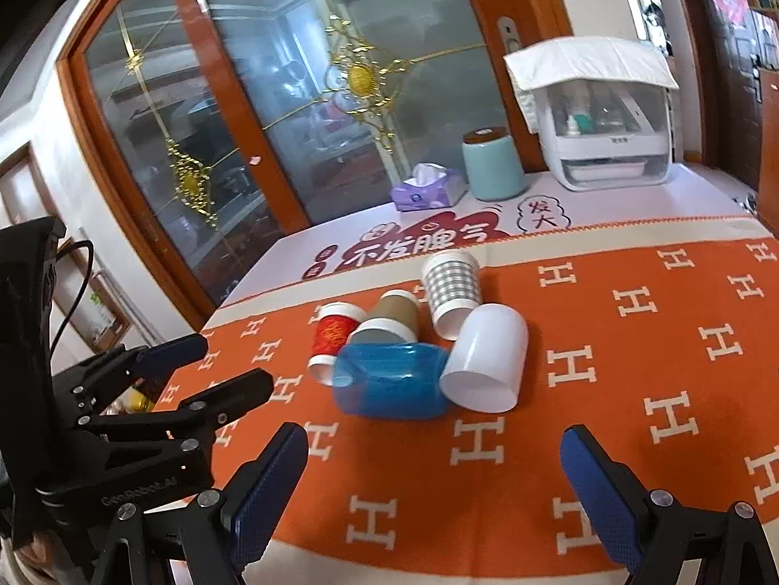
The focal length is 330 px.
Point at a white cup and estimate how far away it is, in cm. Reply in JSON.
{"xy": [481, 377], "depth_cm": 26.8}
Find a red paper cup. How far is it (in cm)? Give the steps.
Position in the image: (339, 318)
Opposite edges: (311, 375), (348, 303)
Span in pixels = sqrt((348 - 311)**2 + (375 - 303)**2) = 81 px
True span ~ 9.5 cm
Distance = focal length * true span / span in pixels = 330 * 9.5 / 81 = 38.7 cm
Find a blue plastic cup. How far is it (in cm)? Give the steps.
Position in the image: (385, 382)
Opposite edges: (391, 344), (391, 419)
Span in pixels = 419 - 344 = 75 px
True span ~ 7.2 cm
Distance = focal length * true span / span in pixels = 330 * 7.2 / 75 = 31.7 cm
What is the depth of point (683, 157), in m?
2.084
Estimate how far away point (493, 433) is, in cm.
28.5
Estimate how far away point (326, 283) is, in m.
0.583
